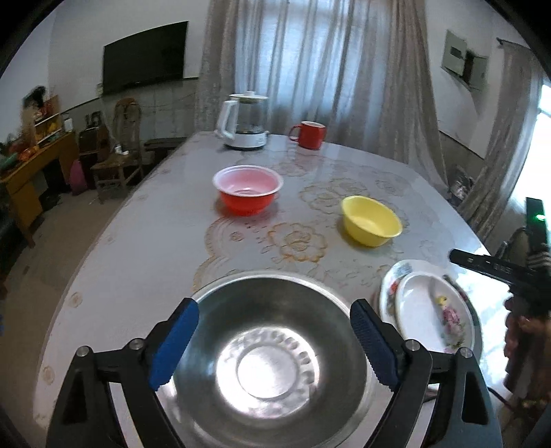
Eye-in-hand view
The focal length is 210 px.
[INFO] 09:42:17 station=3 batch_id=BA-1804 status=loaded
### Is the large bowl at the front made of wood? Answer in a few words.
No, it's shiny metal.

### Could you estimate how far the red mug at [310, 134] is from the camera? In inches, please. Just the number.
25.0

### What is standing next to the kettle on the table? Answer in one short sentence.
A red mug is standing next to the kettle.

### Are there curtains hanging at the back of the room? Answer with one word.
Yes

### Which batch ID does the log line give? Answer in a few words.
BA-1804

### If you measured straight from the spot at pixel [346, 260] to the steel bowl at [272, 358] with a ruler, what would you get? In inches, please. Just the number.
7.3

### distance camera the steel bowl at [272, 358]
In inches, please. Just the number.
7.3

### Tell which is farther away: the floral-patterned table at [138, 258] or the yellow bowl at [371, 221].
yellow bowl

